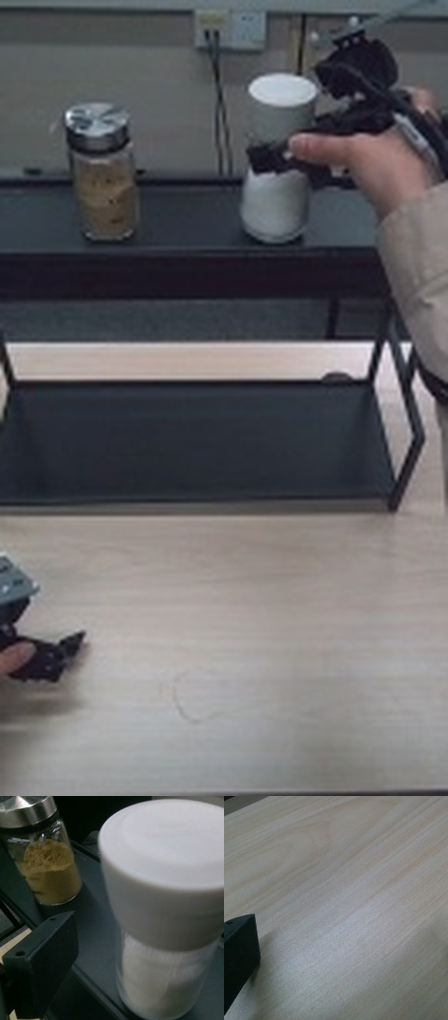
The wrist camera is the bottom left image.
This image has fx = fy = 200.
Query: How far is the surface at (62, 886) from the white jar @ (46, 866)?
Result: roughly 0.034 m
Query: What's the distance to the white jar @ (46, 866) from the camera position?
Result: roughly 0.261 m
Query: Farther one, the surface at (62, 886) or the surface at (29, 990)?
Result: the surface at (62, 886)
